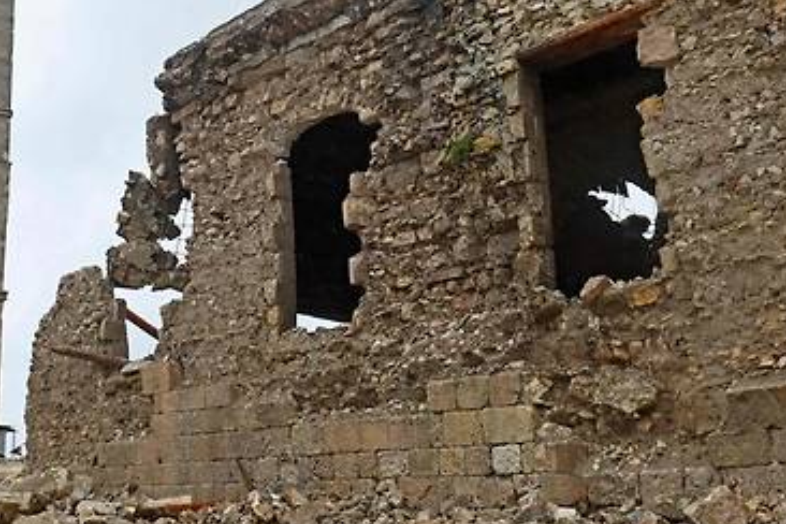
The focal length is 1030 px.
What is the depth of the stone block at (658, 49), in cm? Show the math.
Edge pixels: (636, 49), (681, 49)
True size ~ 29.2 cm
Apparent size = 681 - 636 = 45 px
Depth = focal length * true size / apparent size = 1030 * 29.2 / 45 = 668.4 cm
